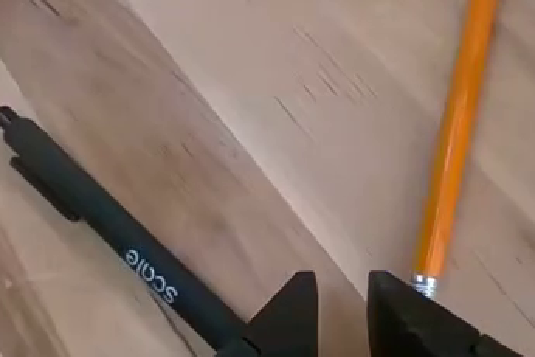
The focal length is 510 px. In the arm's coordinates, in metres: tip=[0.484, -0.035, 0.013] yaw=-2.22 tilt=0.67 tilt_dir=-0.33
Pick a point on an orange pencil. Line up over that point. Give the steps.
Orange pencil: at (462, 95)
Where the gripper would land: (359, 295)
Error right in the picture ≈ 0.027 m
Error up in the picture ≈ 0.047 m
Picture right, in the arm's axes = (cos(yaw), sin(yaw)) = (cos(-2.22), sin(-2.22)) = (-0.605, -0.797)
Picture up, in the arm's axes = (-sin(yaw), cos(yaw)) = (0.797, -0.605)
Move = error right · picture right + error up · picture up = 0.027 · (-0.605, -0.797) + 0.047 · (0.797, -0.605) = (0.021, -0.050) m
Target = tip + move = (0.484, -0.035) + (0.021, -0.050) = (0.505, -0.085) m
Length of the move = √(0.021² + (-0.050)²) = 0.054 m
Lined up before the move (within 0.02 m)? 0.054 ≥ 0.02, so no
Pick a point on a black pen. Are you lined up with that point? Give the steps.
Black pen: at (140, 253)
Where the gripper would land: (359, 295)
Error right in the picture ≈ -0.055 m
Error up in the picture ≈ 0.010 m
Picture right, in the arm's axes = (cos(yaw), sin(yaw)) = (cos(-2.22), sin(-2.22)) = (-0.605, -0.797)
Picture up, in the arm's axes = (-sin(yaw), cos(yaw)) = (0.797, -0.605)
Move = error right · picture right + error up · picture up = -0.055 · (-0.605, -0.797) + 0.010 · (0.797, -0.605) = (0.041, 0.038) m
Target = tip + move = (0.484, -0.035) + (0.041, 0.038) = (0.525, 0.003) m
Length of the move = √(0.041² + 0.038²) = 0.056 m
Lined up (within 0.02 m)? 0.056 ≥ 0.02, so no
